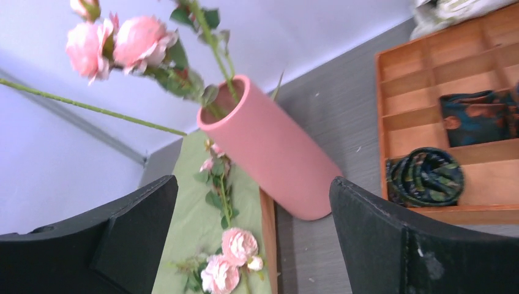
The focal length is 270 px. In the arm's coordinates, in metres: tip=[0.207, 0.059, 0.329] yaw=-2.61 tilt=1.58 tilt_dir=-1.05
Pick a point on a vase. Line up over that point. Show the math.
Vase: pixel (265, 143)
Spot straight below the gripper: (394, 292)
Offset right in the image ~ -0.059 m
Offset up in the image ~ 0.143 m
Image right, in the arm's axes = (cos(yaw), sin(yaw)) = (cos(-2.61), sin(-2.61)) = (-0.862, -0.507)
Image up, in the arm's axes = (-sin(yaw), cos(yaw)) = (0.507, -0.862)
Move = offset right * image right + offset up * image up = -0.059 * (-0.862, -0.507) + 0.143 * (0.507, -0.862) = (0.123, -0.093) m
Goal = tip + move = (0.207, 0.059) + (0.123, -0.093) = (0.330, -0.034) m
Length of the move = sqrt(0.123**2 + (-0.093)**2) = 0.154 m
Lined up before the move (within 0.02 m)? 0.154 >= 0.02, so no
